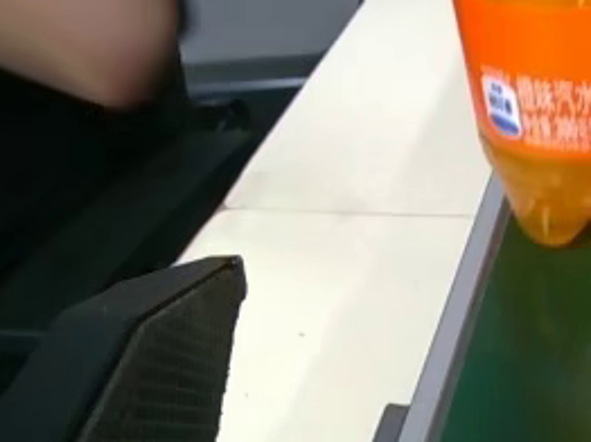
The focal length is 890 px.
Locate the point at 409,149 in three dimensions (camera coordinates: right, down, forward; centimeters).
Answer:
(5.3, -3.3, 41.4)

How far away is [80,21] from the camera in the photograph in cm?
48.7

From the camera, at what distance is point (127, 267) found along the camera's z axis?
1.632 feet

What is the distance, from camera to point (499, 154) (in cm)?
21.4

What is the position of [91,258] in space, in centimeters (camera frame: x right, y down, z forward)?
(-10.8, 2.0, 51.0)

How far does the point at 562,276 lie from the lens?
19.9 centimetres

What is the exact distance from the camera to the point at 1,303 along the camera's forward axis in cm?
51.3

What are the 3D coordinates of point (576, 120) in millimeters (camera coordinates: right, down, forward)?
(61, -22, 188)

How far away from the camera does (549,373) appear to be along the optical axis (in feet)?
0.59

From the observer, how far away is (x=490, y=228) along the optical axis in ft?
0.73

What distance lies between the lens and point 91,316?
8.2cm

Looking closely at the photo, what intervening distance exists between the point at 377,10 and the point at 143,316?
0.49 metres

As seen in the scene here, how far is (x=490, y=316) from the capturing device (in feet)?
0.65
